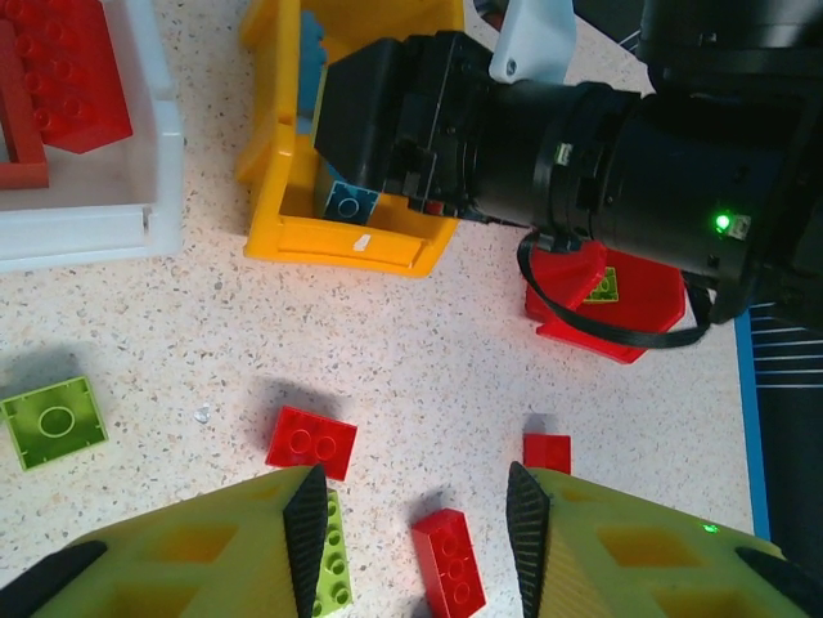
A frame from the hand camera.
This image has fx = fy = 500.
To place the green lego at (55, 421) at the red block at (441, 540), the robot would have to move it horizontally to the right in the image.
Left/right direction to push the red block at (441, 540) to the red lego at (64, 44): left.
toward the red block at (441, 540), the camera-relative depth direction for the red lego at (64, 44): farther
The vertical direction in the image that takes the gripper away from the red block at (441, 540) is up.
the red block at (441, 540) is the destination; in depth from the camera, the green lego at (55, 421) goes farther
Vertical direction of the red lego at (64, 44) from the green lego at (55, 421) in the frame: up
